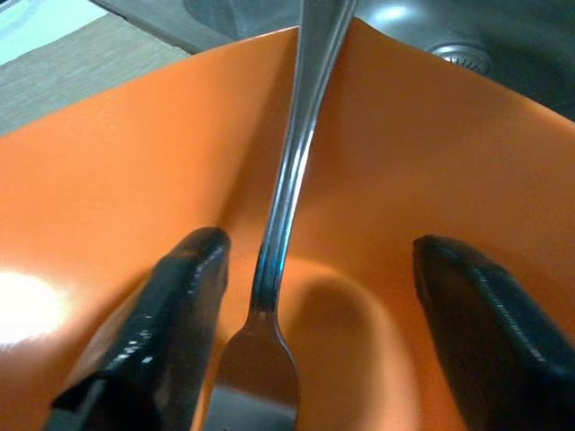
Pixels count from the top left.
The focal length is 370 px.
Estimate the camera's range to the metal fork at column 286, row 193.
10.5 centimeters, roughly.
Need the closer of the surface at column 456, row 52 and the surface at column 95, row 84 to the camera.
It's the surface at column 95, row 84.
For this image, is the camera closer to the surface at column 179, row 250 or not, when compared with the surface at column 47, row 311? (yes/no)
yes
In this picture, how far from the camera is the surface at column 211, row 393?
Close to 10.3 centimeters.
